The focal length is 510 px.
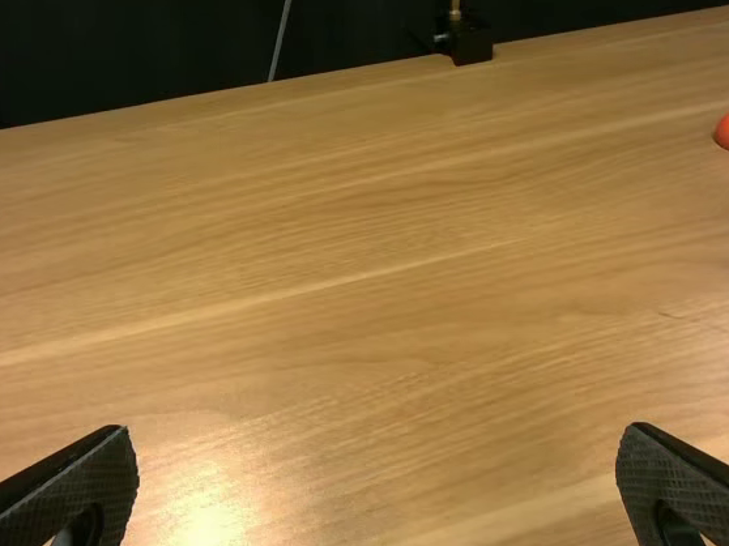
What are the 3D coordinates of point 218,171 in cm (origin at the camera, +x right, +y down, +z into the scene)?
(-12.3, -8.6, 43.4)

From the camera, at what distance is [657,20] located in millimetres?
635

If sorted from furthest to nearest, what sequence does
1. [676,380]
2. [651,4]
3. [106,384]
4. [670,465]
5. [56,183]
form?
1. [651,4]
2. [56,183]
3. [106,384]
4. [676,380]
5. [670,465]

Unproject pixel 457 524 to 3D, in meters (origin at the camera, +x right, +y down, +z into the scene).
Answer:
(0.038, 0.101, 0.204)

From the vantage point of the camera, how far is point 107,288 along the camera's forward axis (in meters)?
0.333

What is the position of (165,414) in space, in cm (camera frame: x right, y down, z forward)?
(-10.0, 7.1, 25.5)

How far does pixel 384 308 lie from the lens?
0.977ft

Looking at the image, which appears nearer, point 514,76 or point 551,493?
point 551,493

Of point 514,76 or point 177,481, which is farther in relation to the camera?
point 514,76

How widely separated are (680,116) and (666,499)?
1.547 ft

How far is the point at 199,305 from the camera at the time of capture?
0.313 m

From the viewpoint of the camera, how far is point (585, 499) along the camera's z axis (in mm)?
206

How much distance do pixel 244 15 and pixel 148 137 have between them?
0.724 ft

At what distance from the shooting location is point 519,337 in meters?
0.273

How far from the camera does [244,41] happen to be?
62.5 cm

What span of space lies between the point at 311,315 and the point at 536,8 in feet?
2.000

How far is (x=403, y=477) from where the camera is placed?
0.724 ft

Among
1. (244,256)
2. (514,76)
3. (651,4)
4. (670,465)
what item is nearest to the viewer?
(670,465)

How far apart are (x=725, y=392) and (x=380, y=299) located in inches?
7.05

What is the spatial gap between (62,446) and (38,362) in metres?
0.066

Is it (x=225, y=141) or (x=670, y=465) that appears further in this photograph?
(x=225, y=141)

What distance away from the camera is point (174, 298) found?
1.050 feet

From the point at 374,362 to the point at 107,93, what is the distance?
1.803 ft
